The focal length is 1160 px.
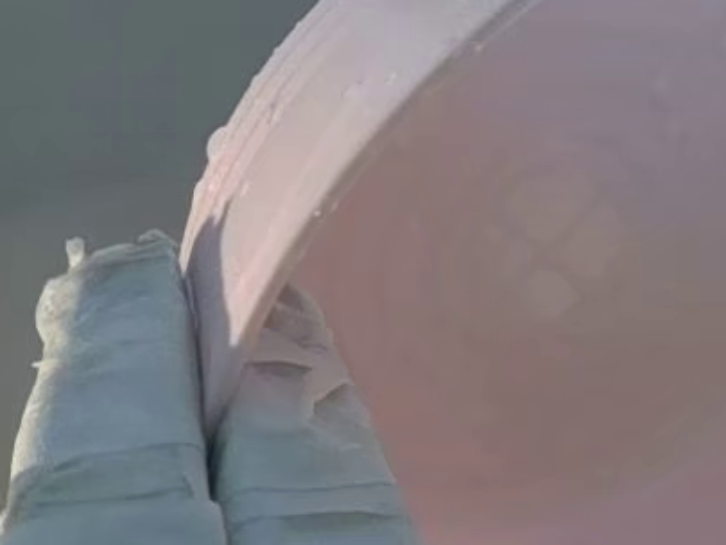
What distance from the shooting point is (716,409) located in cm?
21.6

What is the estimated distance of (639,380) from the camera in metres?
0.213

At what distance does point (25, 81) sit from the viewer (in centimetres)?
50.2

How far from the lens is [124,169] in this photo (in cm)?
50.9

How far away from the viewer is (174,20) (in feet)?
1.706
